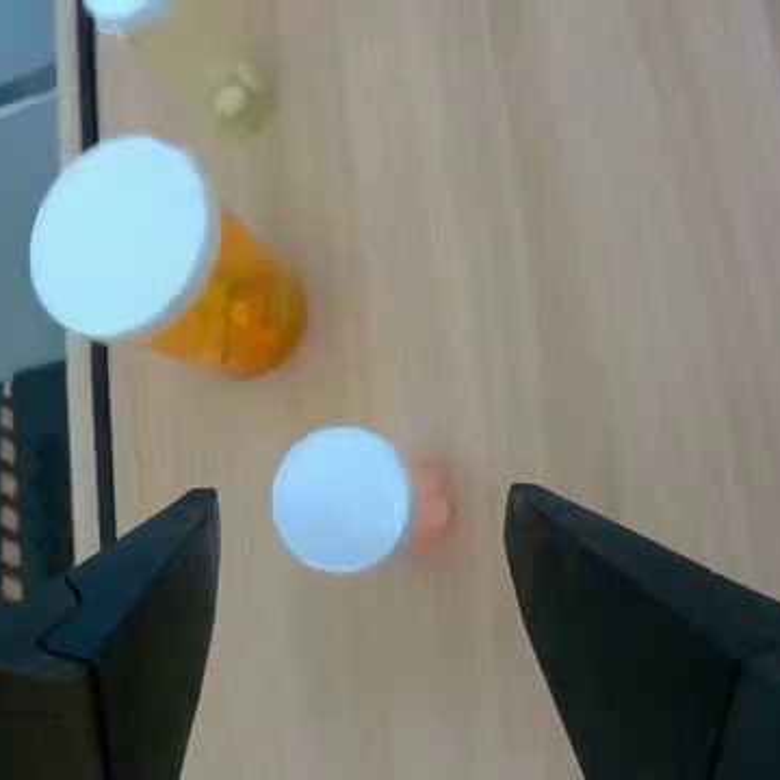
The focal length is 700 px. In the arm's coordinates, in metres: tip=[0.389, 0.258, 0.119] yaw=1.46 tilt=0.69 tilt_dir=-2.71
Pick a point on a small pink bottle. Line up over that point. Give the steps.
Small pink bottle: at (343, 503)
Going straight down, the gripper lands at: (389, 523)
Error right in the picture ≈ -0.009 m
Error up in the picture ≈ 0.004 m
Picture right, in the arm's axes = (cos(yaw), sin(yaw)) = (cos(1.46), sin(1.46)) = (0.111, 0.994)
Picture up, in the arm's axes = (-sin(yaw), cos(yaw)) = (-0.994, 0.111)
Move = error right × picture right + error up × picture up = -0.009 × (0.111, 0.994) + 0.004 × (-0.994, 0.111) = (-0.005, -0.009) m
New position = tip + move = (0.389, 0.258) + (-0.005, -0.009) = (0.384, 0.249) m
Length of the move = √((-0.005)² + (-0.009)²) = 0.010 m
Lined up before the move (within 0.02 m)? 0.010 < 0.02, so yes
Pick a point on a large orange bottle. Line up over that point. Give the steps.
Large orange bottle: at (226, 321)
Going straight down, the gripper lands at: (389, 523)
Error right in the picture ≈ -0.044 m
Error up in the picture ≈ 0.049 m
Picture right, in the arm's axes = (cos(yaw), sin(yaw)) = (cos(1.46), sin(1.46)) = (0.111, 0.994)
Picture up, in the arm's axes = (-sin(yaw), cos(yaw)) = (-0.994, 0.111)
Move = error right × picture right + error up × picture up = -0.044 × (0.111, 0.994) + 0.049 × (-0.994, 0.111) = (-0.054, -0.038) m
New position = tip + move = (0.389, 0.258) + (-0.054, -0.038) = (0.335, 0.220) m
Length of the move = √((-0.054)² + (-0.038)²) = 0.066 m
Lined up before the move (within 0.02 m)? 0.066 ≥ 0.02, so no
